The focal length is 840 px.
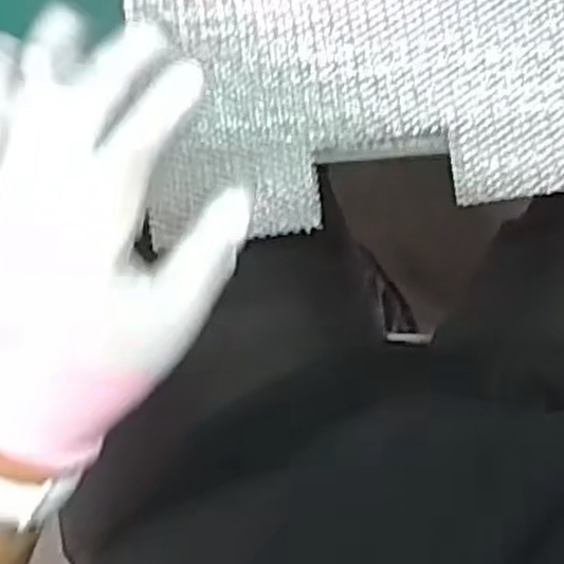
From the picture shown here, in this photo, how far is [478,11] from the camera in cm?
43.7

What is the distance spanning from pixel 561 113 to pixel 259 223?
0.173 meters

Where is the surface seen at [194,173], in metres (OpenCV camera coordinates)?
(-0.044, -0.058, 0.445)

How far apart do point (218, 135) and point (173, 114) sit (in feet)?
0.439

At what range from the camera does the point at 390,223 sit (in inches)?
45.26

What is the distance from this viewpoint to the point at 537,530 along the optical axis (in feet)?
0.922

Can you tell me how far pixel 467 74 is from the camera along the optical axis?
43.8 centimetres

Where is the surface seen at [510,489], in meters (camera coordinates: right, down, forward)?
(0.082, 0.073, 0.302)

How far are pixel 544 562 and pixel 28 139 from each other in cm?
23.0

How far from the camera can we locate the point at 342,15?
0.440 meters

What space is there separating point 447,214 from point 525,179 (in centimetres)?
70.1

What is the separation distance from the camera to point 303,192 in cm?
44.7

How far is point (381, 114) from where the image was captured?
443 millimetres

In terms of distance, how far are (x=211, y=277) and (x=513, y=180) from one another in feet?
0.602

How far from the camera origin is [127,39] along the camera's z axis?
1.035 feet

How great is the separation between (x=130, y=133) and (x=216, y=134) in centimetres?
13.6

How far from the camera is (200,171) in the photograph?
1.461 ft

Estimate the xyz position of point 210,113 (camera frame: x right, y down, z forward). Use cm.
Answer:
(-3.7, -8.9, 44.4)
